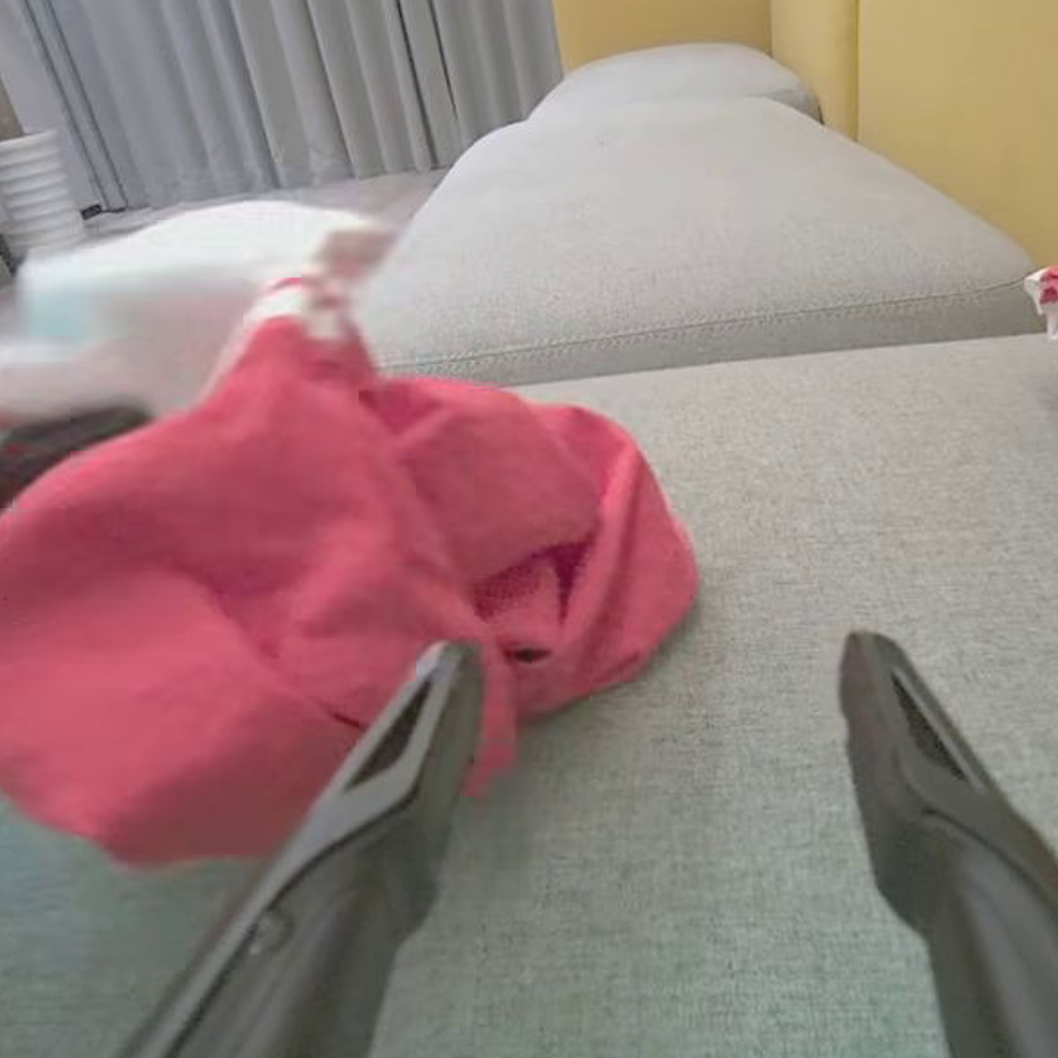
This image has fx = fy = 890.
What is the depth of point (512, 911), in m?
0.180
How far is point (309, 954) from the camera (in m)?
0.069
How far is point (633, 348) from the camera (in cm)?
60.3
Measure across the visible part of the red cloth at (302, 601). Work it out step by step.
Physical span: about 14.4 cm
Opposite edges: (12, 800), (581, 411)
Span in the image = sqrt((581 - 12)^2 + (800 - 411)^2) = 689 px
